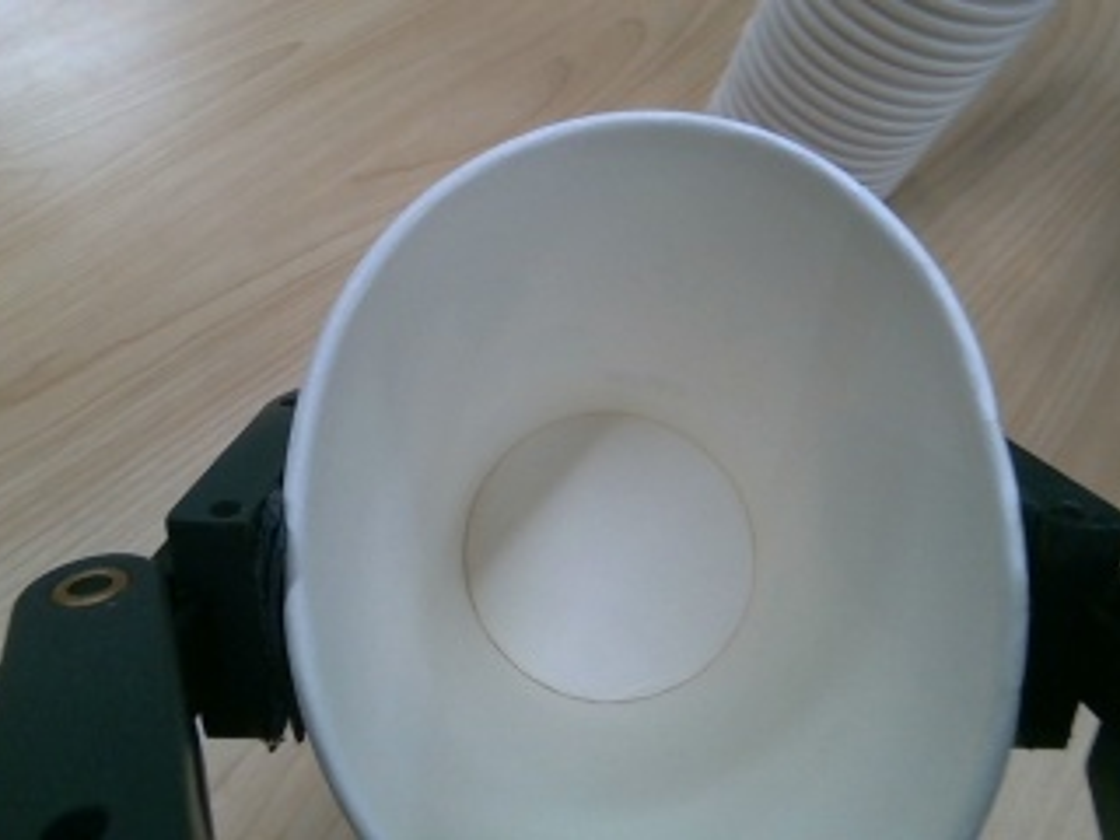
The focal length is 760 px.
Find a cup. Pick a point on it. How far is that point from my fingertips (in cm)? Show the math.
Where the fingertips would meet: at (592, 434), depth: about 11.2 cm
Cup: at (659, 526), depth: about 13.6 cm
Forward = object depth - fingertip depth = 13.6 - 11.2 = 2.4 cm
Right of the fingertips: about 1.4 cm
Down from the fingertips: about 1.7 cm
Total distance = sqrt(forward^2 + right^2 + down^2) = sqrt(2.4^2 + 1.4^2 + 1.7^2) = 3.3 cm
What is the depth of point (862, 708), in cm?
8.3
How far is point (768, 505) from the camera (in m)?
0.118
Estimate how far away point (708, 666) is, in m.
0.124
